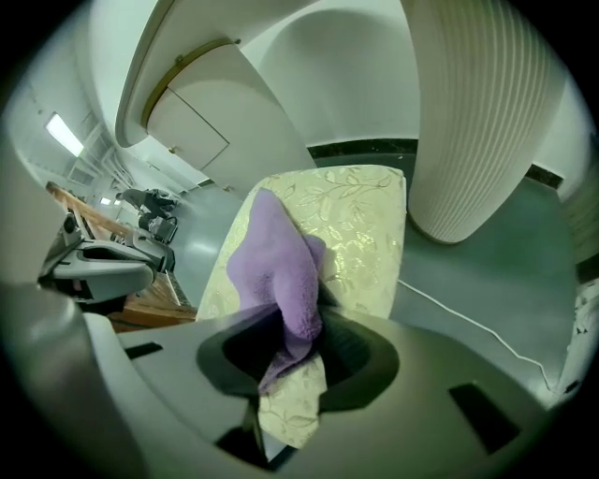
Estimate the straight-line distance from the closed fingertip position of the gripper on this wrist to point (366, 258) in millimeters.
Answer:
72

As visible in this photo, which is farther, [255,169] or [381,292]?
[255,169]

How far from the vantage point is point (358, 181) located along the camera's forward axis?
142 millimetres

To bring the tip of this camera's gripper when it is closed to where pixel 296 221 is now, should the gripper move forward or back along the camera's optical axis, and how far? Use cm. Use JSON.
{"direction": "forward", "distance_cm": 5.3}

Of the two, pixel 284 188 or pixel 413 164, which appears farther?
pixel 413 164

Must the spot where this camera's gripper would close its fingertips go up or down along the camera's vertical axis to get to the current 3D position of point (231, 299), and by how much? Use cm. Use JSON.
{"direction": "down", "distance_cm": 2.4}

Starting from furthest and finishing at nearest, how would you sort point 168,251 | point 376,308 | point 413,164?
point 168,251, point 413,164, point 376,308

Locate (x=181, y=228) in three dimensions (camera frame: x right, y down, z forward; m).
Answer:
(-1.883, -0.148, 1.874)

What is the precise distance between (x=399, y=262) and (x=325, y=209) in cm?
8.8

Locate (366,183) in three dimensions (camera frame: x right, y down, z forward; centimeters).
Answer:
(7.1, -5.8, 13.7)

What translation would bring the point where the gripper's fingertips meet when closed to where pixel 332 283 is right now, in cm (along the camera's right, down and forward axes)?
(3.5, -1.5, 0.8)

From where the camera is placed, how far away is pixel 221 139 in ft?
1.014

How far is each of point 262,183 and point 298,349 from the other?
240mm

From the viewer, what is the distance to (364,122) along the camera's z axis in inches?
20.72

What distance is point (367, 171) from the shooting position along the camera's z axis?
0.144m

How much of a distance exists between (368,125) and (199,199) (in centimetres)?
231.2

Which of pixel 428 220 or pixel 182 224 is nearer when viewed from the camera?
pixel 428 220

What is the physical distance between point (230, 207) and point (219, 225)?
208mm

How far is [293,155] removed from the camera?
467mm

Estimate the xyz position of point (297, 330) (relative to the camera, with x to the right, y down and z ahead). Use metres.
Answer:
(-0.001, 0.058, 0.080)

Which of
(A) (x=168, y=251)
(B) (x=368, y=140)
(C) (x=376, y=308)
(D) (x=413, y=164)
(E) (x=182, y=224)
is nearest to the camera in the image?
(C) (x=376, y=308)

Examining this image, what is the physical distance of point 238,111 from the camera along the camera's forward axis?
0.279 m

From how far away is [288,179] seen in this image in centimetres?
20.2

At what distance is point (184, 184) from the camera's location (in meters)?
2.366

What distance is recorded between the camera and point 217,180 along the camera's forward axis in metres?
0.438

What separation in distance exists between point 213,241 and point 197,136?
1092mm

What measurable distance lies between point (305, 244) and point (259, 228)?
0.051 meters
